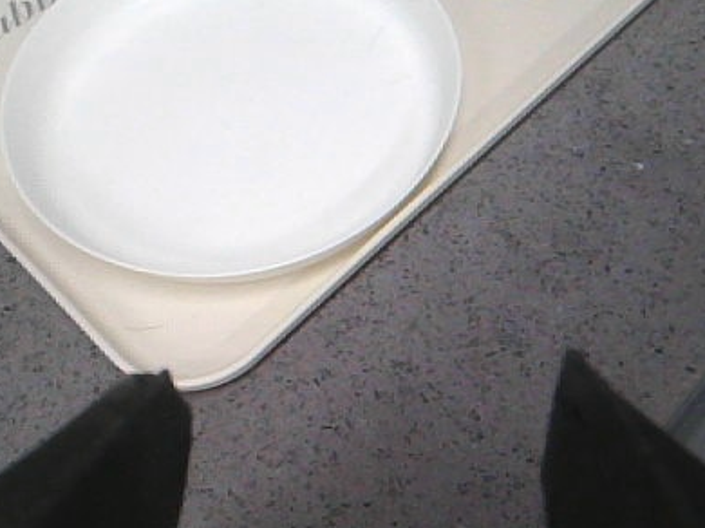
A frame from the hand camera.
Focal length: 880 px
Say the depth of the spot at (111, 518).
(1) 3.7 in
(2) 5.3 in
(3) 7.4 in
1
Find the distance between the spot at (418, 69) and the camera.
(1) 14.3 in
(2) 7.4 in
1
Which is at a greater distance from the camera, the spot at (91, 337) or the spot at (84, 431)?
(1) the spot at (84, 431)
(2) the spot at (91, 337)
2
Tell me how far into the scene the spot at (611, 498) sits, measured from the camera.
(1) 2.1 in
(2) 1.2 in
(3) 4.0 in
3
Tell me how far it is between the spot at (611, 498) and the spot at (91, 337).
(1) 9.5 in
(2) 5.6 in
1
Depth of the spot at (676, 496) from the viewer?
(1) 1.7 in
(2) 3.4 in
2
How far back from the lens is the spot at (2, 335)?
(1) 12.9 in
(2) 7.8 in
1
